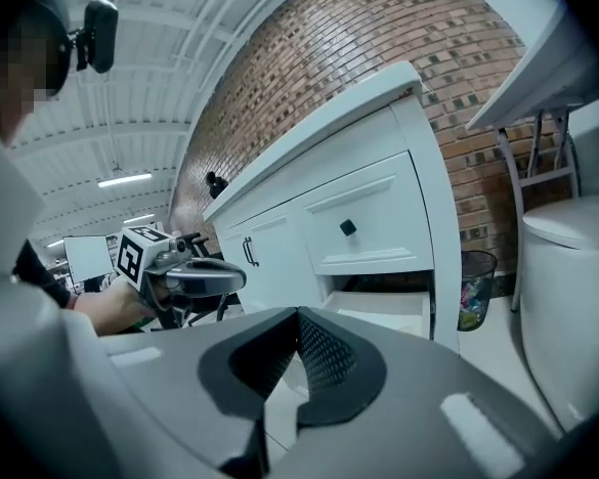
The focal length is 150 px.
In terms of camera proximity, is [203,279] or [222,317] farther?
[222,317]

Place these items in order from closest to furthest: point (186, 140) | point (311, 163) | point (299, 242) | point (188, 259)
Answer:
1. point (188, 259)
2. point (311, 163)
3. point (299, 242)
4. point (186, 140)

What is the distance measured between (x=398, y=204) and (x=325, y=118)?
214 mm

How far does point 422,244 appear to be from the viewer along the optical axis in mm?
240

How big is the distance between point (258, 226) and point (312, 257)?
242 millimetres

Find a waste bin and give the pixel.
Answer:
[474,284]

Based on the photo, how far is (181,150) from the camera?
2.57 metres

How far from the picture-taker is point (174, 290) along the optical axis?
17.0 cm

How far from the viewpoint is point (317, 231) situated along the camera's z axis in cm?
38.5

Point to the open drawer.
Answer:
(378,306)

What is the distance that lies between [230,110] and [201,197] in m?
1.49

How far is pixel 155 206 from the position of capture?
3.54 metres

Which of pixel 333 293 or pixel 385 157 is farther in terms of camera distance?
pixel 333 293

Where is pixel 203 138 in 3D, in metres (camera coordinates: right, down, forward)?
(-1.353, -1.409, 1.716)

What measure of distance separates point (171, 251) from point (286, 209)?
0.30 meters

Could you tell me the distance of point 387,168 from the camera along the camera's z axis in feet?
0.79

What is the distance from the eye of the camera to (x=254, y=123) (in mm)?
1038

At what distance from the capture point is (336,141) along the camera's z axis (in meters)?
0.29

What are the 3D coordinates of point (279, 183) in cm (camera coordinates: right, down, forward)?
(-5.9, -16.0, 42.5)
